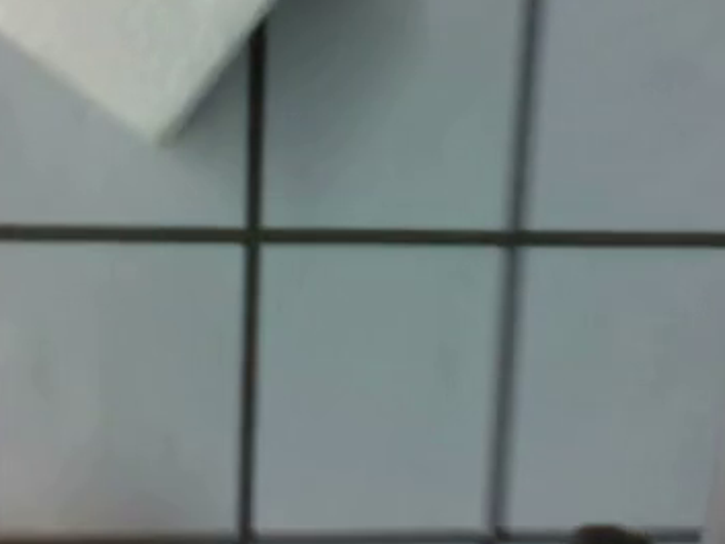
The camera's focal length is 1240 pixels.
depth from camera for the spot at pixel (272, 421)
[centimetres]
21.3 centimetres

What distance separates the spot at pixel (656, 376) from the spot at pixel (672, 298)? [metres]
0.014 metres

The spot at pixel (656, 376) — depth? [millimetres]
224 millimetres

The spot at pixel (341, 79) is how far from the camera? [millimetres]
210 millimetres

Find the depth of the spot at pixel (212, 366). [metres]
0.210 metres

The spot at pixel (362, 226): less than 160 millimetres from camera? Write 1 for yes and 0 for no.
0

